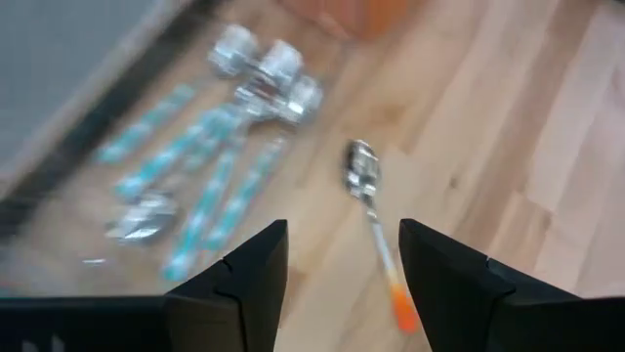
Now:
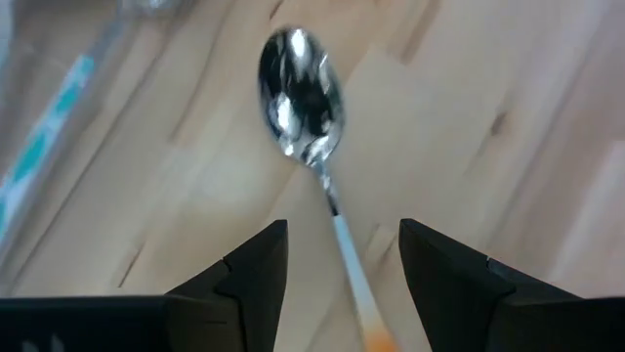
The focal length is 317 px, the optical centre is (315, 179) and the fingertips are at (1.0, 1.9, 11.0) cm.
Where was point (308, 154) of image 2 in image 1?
[362, 193]
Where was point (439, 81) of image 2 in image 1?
[424, 162]
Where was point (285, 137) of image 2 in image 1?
[351, 185]
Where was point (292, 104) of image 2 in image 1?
[356, 171]
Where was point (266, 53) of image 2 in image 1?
[345, 151]
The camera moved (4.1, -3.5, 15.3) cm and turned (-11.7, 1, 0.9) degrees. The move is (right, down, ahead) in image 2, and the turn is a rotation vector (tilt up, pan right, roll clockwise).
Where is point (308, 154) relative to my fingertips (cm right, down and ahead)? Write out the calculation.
Same point in image 1: (362, 193)
Lens distortion: small
Corrected for the turn = (362, 193) rotated by (11.7, -1, -0.9) degrees = (357, 127)
Disparity in x = 357 − 308 = 49 px
Pixels from centre = 357 − 315 = 42 px
Depth = (focal length × move right − pixels from centre × move ahead) / disparity = (317 × 4.1 − 42 × 15.3) / 49 = (1299.7 − 642.6) / 49 = 657.1 / 49 = 13.4 cm
Right of the camera = (x − centre x) × depth / focal length = (308 − 315) × 13.4 / 317 = -0.3 cm
Down from the camera = (y − centre y) × depth / focal length = (154 − 179) × 13.4 / 317 = -1.1 cm
From the fingertips = (right, down, depth) − fingertips = (-0.3, -1.1, 13.4) − (1.0, 1.9, 11.0) = (-1.3, -3.0, 2.4) cm
Between the fingers? no
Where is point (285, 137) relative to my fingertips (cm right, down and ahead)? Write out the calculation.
Same point in image 1: (351, 185)
Lens distortion: small
Corrected for the turn = (351, 185) rotated by (11.7, -1, -0.9) degrees = (346, 119)
Disparity in x = 346 − 285 = 61 px
Pixels from centre = 346 − 315 = 31 px
Depth = (focal length × move right − pixels from centre × move ahead) / disparity = (317 × 4.1 − 31 × 15.3) / 61 = (1299.7 − 474.3) / 61 = 825.4 / 61 = 13.5 cm
Right of the camera = (x − centre x) × depth / focal length = (285 − 315) × 13.5 / 317 = -1.3 cm
Down from the camera = (y − centre y) × depth / focal length = (137 − 179) × 13.5 / 317 = -1.8 cm
From the fingertips = (right, down, depth) − fingertips = (-1.3, -1.8, 13.5) − (1.0, 1.9, 11.0) = (-2.3, -3.7, 2.5) cm
Between the fingers? no
